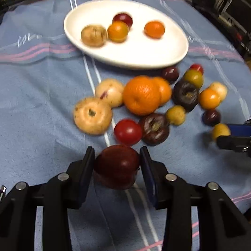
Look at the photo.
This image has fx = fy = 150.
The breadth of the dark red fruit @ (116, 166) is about 3.5 cm.
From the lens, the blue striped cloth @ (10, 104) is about 16.9 cm away.
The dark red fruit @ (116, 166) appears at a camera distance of 10.2 cm.
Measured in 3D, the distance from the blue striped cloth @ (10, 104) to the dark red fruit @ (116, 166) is 17.4 cm.
